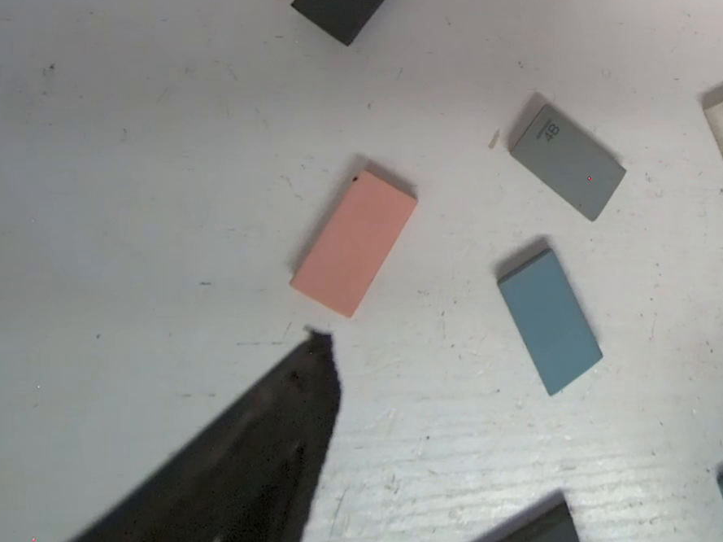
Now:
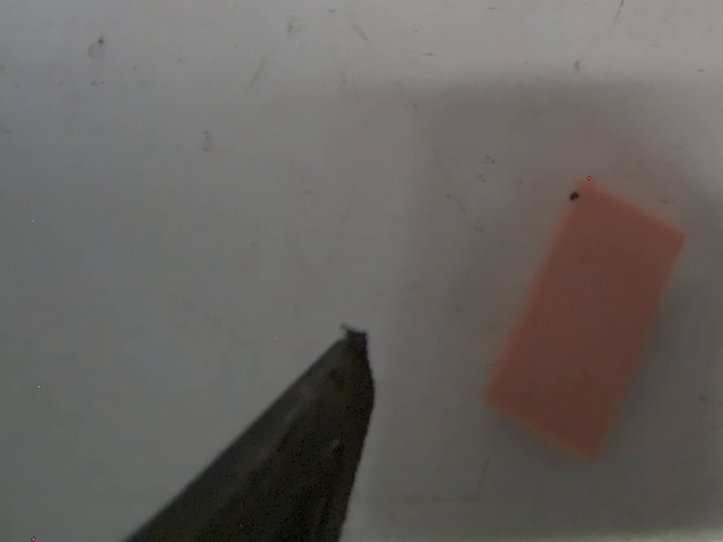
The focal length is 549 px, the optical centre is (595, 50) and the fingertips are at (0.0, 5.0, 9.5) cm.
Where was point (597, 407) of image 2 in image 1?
[354, 290]
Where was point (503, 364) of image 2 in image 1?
[304, 269]
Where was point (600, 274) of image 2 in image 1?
[364, 221]
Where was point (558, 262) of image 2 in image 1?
[341, 214]
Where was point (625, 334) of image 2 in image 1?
[374, 253]
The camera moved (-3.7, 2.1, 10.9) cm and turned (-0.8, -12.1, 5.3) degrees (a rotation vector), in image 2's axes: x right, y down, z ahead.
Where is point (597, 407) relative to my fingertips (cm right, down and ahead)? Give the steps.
Match in image 1: (354, 290)
Lens distortion: small
Without the rotation = (354, 290) rotated by (0.8, 12.1, -5.3) degrees = (504, 281)
Parallax in y = 281 − 407 = -126 px
Pixels from centre = 281 − 50 = 231 px
Depth = (focal length × move down − pixels from centre × move ahead) ÷ parallax = (549 × 2.1 − 231 × 10.9) ÷ (-126) = (1152.9 − 2517.9) ÷ (-126) = -1365 ÷ (-126) = 10.8 cm
Right of the camera ≈ 0.0 cm
Down from the camera ≈ 6.6 cm
From the fingertips = (right, down, depth) − fingertips = (0.0, 6.6, 10.8) − (0.0, 5.0, 9.5) = (0.0, 1.6, 1.3) cm
Would the fingertips close on that exact spot? no
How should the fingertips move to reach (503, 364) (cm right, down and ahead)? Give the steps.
Match in image 1: (304, 269)
Lens distortion: small
Without the rotation = (304, 269) rotated by (0.8, 12.1, -5.3) degrees = (459, 262)
Parallax in y = 262 − 364 = -102 px
Pixels from centre = 262 − 50 = 212 px
Depth = (focal length × move down − pixels from centre × move ahead) ÷ parallax = (549 × 2.1 − 212 × 10.9) ÷ (-102) = (1152.9 − 2310.8) ÷ (-102) = -1157.9 ÷ (-102) = 11.4 cm
Right of the camera ≈ -1.9 cm
Down from the camera ≈ 6.1 cm
From the fingertips = (right, down, depth) − fingertips = (-1.9, 6.1, 11.4) − (0.0, 5.0, 9.5) = (-1.9, 1.1, 1.9) cm
Would the fingertips close on that exact spot? maybe
